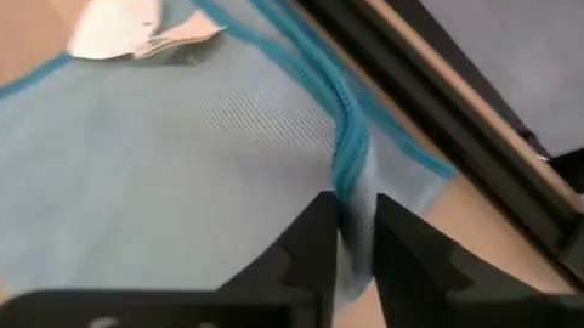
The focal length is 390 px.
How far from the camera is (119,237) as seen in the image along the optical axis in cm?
19.7

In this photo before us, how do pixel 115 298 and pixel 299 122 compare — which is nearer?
pixel 115 298

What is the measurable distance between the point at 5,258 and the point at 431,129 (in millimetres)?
216

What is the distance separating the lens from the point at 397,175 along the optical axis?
0.198 m

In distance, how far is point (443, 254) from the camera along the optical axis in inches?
2.78

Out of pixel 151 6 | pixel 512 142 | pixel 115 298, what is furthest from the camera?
pixel 151 6

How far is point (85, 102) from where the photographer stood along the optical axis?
0.688ft

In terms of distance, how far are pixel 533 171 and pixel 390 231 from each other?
0.136m

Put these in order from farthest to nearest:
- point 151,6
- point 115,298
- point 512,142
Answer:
1. point 151,6
2. point 512,142
3. point 115,298

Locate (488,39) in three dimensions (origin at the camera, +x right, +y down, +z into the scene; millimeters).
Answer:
(466, -295, 900)

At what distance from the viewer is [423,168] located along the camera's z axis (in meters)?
0.198

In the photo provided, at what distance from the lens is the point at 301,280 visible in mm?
63

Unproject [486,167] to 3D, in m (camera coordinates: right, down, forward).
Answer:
(0.095, 0.001, 0.188)

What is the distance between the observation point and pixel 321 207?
9.6cm

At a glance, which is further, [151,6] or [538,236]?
[151,6]

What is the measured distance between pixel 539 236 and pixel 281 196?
12.7cm

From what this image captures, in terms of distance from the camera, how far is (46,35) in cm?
21.7

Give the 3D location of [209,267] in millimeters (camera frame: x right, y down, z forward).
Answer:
(-39, 49, 193)

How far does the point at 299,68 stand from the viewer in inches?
8.23

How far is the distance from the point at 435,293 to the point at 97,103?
198 mm

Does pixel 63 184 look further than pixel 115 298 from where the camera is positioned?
Yes

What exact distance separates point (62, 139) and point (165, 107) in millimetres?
53
